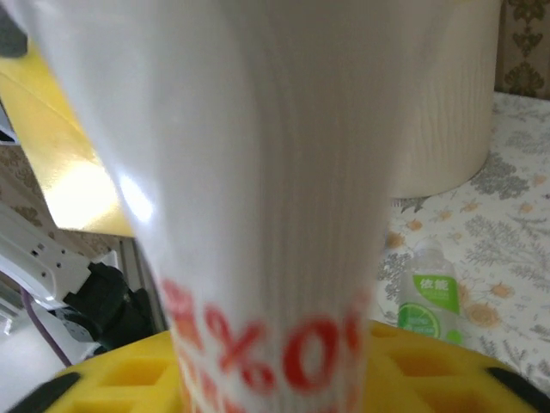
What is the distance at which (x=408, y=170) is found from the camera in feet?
1.573

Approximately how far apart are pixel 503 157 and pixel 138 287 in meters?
0.652

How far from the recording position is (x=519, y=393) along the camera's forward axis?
5.5 cm

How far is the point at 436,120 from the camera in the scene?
0.418 meters

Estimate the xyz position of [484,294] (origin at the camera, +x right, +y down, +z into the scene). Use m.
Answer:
(0.230, 0.098, 0.369)

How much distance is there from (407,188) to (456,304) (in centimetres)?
21.7

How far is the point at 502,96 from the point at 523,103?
0.152 ft

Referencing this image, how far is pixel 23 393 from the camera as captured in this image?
20.69 inches

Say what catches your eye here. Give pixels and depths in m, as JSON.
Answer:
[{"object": "bottle", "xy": [428, 297], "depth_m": 0.333}]

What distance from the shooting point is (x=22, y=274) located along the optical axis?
0.380 m

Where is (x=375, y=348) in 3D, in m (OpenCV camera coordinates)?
(0.021, 0.030, 0.070)

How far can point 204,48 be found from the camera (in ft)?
0.143

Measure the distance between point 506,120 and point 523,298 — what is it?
35.1 cm

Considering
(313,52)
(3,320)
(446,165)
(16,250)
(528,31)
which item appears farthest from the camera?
(3,320)

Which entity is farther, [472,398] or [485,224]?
[485,224]

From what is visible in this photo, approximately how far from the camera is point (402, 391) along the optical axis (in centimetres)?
5.6

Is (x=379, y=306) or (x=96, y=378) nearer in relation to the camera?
(x=96, y=378)

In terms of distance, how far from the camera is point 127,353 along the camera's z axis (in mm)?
71
